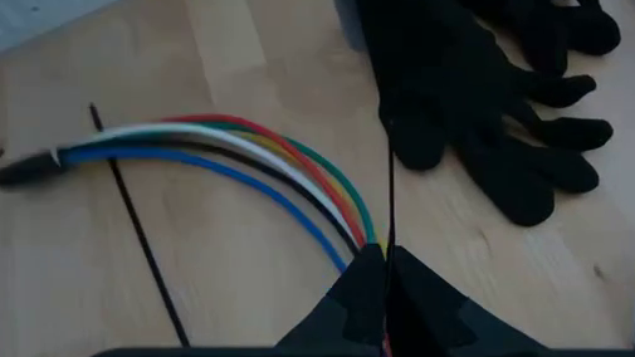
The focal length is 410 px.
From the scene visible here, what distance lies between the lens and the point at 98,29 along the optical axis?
31.1 centimetres

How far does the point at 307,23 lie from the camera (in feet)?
1.01

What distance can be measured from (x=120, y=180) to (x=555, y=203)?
0.27 metres

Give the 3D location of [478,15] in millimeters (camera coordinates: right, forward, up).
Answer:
(120, 299, 121)

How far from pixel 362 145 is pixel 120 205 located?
15.2 cm

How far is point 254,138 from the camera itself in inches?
10.44

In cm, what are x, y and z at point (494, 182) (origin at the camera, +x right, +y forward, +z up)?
(10.5, 23.5, -0.3)

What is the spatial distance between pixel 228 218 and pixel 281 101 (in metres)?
0.09

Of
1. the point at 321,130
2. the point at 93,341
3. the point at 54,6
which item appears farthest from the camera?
the point at 54,6

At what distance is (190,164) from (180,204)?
1.06 inches

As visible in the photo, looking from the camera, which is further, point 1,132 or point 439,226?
point 1,132

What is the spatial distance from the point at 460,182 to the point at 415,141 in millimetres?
38

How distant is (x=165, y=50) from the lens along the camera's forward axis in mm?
301

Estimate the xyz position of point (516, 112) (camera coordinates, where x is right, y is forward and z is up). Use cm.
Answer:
(12.5, 24.8, 4.1)

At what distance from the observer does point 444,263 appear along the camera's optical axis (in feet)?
0.75

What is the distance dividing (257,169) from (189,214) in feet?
0.16

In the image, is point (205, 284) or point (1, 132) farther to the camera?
point (1, 132)

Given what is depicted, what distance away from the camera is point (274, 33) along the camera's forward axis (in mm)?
304

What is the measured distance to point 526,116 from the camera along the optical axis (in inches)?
9.74

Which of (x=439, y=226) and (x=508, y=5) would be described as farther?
(x=508, y=5)

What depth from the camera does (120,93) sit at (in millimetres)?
287

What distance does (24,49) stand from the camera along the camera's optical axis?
0.30 meters

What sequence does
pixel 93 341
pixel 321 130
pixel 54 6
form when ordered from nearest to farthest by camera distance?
pixel 93 341, pixel 321 130, pixel 54 6
